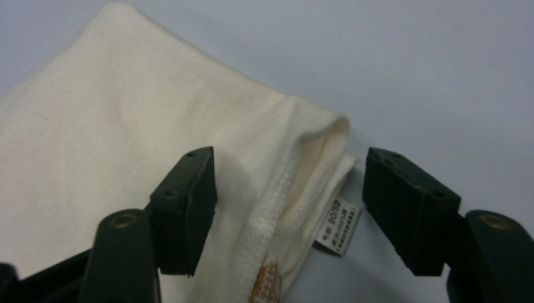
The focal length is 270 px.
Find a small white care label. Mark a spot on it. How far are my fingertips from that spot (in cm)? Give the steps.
Where the fingertips would meet: pixel (288, 167), depth ≈ 11.2 cm
Small white care label: pixel (336, 227), depth ≈ 10.2 cm
Forward = object depth - fingertip depth = 10.2 - 11.2 = -1.0 cm
Right of the fingertips ≈ 1.7 cm
Down from the fingertips ≈ 2.2 cm
Distance = √(forward² + right² + down²) = √((-1.0)² + 1.7² + 2.2²) = 3.0 cm
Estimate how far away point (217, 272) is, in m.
0.087
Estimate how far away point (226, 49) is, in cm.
13.4
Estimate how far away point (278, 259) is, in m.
0.090
